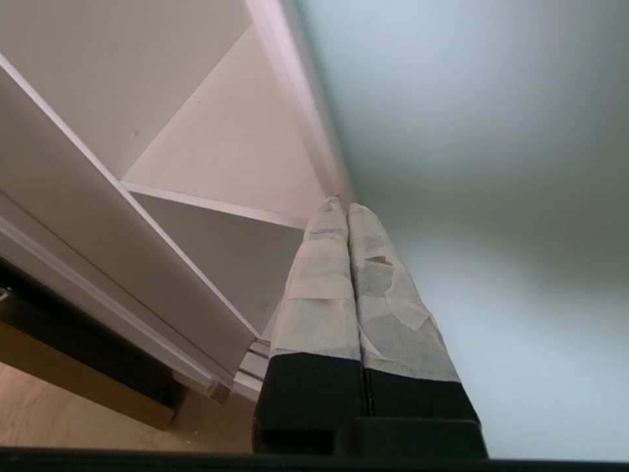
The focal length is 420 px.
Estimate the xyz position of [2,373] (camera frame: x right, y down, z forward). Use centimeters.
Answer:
(-82.0, 36.1, 107.8)

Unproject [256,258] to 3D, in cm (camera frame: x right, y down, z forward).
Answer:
(-10.7, 4.2, 77.4)

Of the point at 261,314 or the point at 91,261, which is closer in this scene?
the point at 91,261

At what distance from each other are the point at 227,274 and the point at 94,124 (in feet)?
1.076

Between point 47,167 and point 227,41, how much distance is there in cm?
30.8

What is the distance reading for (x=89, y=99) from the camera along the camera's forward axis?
17.91 inches

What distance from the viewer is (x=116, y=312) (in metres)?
0.563

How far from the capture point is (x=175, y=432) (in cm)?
85.7

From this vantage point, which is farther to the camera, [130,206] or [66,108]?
[130,206]

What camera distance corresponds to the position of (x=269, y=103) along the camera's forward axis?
1.613 ft

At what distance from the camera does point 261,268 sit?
0.793 metres

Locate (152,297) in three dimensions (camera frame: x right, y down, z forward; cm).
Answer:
(-23.5, 8.9, 60.6)

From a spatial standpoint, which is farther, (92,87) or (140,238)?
(140,238)

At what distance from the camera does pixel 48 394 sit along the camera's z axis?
3.275 ft

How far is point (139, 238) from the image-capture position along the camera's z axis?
56.6 cm

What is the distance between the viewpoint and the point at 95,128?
46.7 cm

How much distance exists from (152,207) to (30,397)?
0.793 m

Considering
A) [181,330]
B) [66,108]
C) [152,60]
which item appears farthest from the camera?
[181,330]

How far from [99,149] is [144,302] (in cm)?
22.5

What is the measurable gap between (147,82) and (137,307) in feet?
0.976

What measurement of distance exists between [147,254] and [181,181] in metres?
0.172

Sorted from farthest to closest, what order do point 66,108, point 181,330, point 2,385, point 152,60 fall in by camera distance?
point 2,385
point 181,330
point 152,60
point 66,108

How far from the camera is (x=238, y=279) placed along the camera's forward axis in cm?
74.2
